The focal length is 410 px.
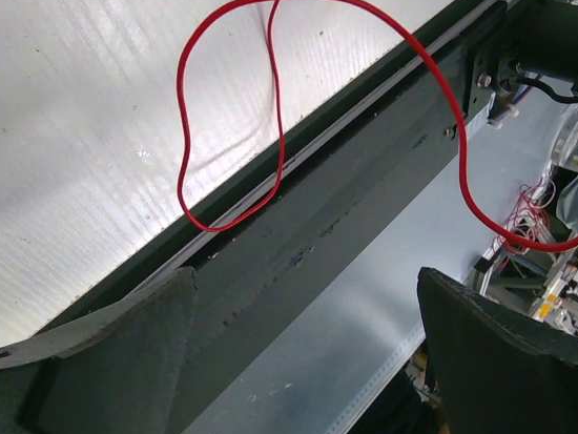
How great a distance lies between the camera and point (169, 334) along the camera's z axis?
0.394 feet

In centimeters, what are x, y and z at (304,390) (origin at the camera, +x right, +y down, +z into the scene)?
(1.7, 19.5, 45.8)

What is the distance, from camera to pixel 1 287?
17.1 cm

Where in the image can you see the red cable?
(224, 227)

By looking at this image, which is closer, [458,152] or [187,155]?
[187,155]

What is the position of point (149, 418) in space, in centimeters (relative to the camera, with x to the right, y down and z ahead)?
(-3.6, 5.2, 10.6)

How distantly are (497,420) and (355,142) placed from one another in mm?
231

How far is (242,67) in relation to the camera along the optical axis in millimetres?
200

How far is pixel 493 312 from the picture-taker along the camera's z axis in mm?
95

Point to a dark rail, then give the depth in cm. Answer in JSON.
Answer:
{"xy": [318, 210], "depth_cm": 29.9}

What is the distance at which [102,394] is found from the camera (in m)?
0.083

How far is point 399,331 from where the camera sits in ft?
2.051

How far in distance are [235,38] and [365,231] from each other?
0.717 feet

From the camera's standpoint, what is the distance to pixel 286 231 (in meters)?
0.284

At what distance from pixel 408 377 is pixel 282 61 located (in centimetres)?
90.9

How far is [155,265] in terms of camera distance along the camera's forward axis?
22.4 cm

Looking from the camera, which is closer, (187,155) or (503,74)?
(187,155)

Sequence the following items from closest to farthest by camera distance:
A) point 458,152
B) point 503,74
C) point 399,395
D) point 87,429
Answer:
point 87,429 < point 503,74 < point 458,152 < point 399,395

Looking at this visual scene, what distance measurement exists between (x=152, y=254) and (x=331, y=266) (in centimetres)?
17.3
